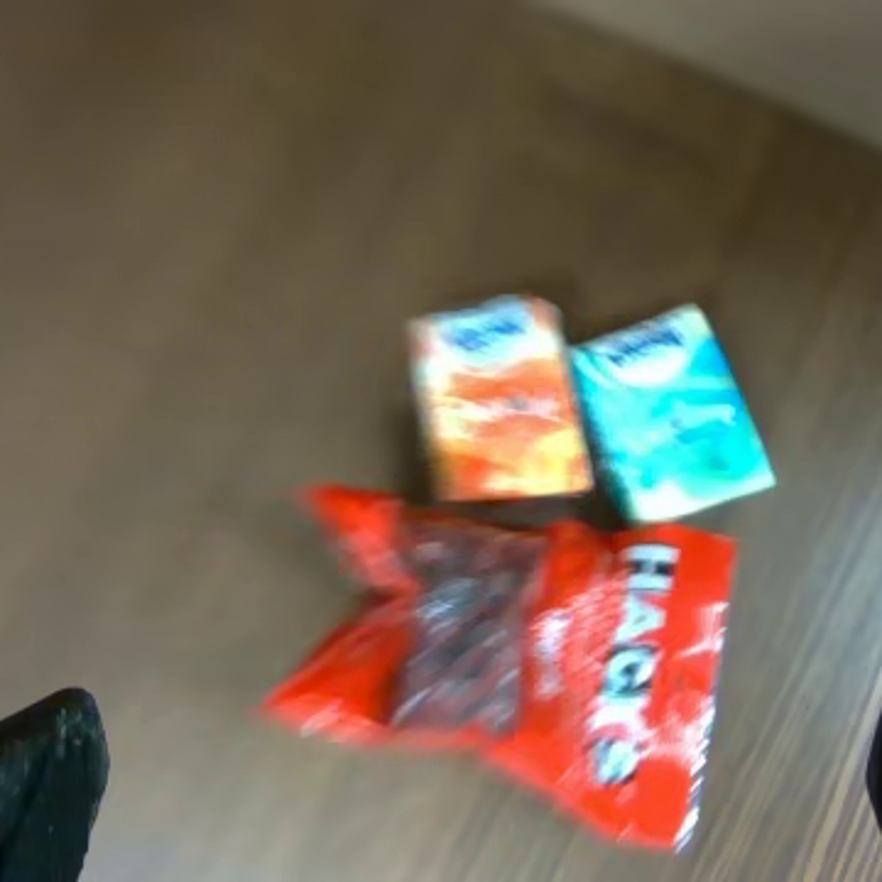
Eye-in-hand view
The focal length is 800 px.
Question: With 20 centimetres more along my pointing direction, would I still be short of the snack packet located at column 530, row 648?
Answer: No

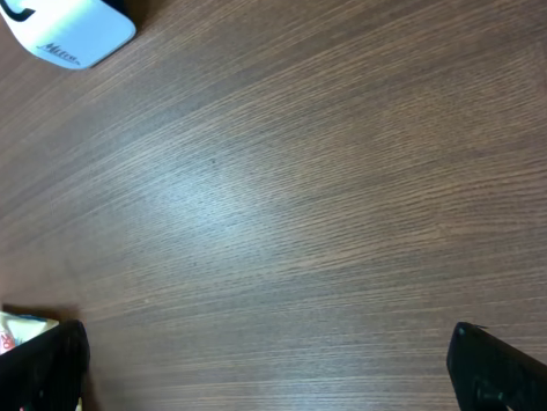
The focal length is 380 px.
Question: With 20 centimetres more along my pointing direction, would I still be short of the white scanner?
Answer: Yes

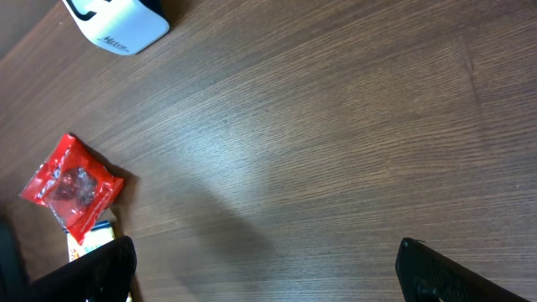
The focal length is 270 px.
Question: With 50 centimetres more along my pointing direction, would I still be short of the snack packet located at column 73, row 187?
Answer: No

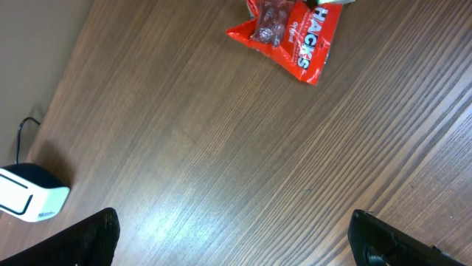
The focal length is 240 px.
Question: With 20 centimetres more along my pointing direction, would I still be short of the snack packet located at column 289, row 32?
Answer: Yes

